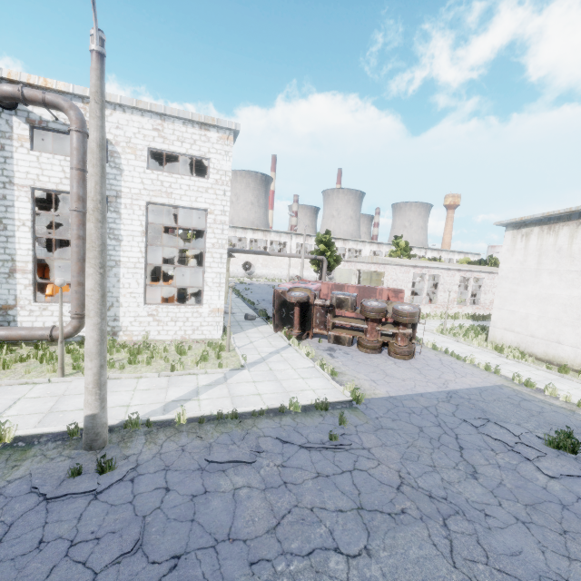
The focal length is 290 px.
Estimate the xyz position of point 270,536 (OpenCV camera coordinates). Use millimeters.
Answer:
(-350, 4222, 4977)

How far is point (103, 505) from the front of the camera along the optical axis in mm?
5324

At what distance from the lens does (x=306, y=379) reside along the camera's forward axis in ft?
38.0

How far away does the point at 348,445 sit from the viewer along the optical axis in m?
7.52

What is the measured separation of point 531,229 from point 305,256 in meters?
26.0

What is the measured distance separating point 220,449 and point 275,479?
1591 mm

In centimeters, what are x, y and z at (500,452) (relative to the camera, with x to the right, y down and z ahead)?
(569, 438, 786)

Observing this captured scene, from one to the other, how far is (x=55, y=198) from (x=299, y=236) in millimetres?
40649

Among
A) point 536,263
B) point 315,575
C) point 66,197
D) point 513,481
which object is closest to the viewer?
point 315,575

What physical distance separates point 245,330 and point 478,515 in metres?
14.2

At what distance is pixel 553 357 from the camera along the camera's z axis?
16156 mm

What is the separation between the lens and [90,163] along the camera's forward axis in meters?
6.04

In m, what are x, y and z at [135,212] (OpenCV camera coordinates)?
(-7.48, -3.75, 14.03)

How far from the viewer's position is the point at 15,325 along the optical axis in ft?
42.8

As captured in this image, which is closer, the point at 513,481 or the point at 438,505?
the point at 438,505

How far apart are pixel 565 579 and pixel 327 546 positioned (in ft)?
12.5

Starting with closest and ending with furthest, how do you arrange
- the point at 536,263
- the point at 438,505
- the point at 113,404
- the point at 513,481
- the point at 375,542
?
the point at 375,542
the point at 438,505
the point at 513,481
the point at 113,404
the point at 536,263

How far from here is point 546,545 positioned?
17.2 feet

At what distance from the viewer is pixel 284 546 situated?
484cm

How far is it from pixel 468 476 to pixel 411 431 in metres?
1.80

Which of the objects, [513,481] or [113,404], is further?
[113,404]

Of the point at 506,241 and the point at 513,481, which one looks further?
the point at 506,241

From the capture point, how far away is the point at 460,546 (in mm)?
5090
